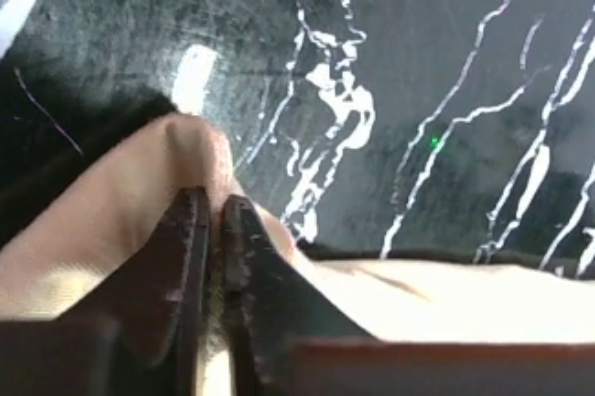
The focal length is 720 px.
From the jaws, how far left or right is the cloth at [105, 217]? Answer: left 2.3 centimetres
